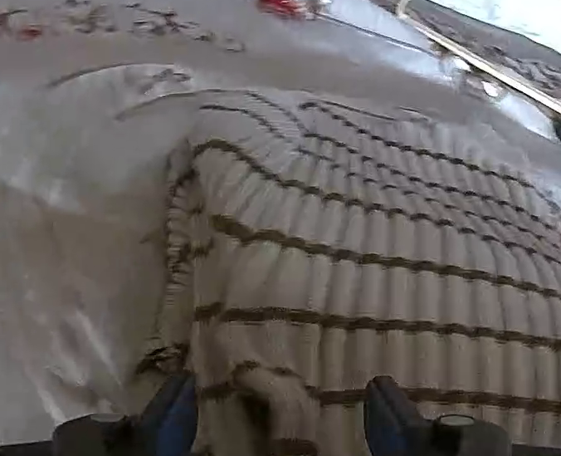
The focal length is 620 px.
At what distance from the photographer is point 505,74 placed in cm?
63.0

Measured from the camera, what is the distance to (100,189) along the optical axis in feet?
0.820

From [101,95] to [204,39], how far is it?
0.532 ft

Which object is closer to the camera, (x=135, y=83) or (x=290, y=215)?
(x=290, y=215)

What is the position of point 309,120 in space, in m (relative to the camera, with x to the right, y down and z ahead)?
(0.014, -0.055, 0.309)

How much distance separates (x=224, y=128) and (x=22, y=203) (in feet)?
0.319

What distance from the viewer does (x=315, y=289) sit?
0.700ft

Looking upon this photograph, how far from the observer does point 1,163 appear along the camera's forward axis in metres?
0.231

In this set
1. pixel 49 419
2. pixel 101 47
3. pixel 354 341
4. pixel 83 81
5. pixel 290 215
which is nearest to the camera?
pixel 49 419

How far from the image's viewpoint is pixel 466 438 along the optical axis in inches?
3.71

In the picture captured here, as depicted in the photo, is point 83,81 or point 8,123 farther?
point 83,81

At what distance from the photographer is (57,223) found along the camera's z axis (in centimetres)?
22.7

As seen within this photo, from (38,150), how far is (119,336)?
0.093 m

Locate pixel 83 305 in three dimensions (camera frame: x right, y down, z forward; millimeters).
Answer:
(-69, 27, 208)

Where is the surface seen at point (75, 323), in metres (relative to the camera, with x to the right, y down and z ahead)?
(-0.070, 0.032, 0.201)

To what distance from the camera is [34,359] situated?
18.4 cm

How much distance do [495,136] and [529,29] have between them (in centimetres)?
45.7

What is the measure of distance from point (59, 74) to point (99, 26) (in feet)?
0.357

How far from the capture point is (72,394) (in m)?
0.181

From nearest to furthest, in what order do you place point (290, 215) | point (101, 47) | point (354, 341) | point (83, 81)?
point (354, 341), point (290, 215), point (83, 81), point (101, 47)

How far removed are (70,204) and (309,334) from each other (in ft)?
0.359

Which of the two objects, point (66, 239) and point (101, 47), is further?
point (101, 47)

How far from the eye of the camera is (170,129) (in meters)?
0.296
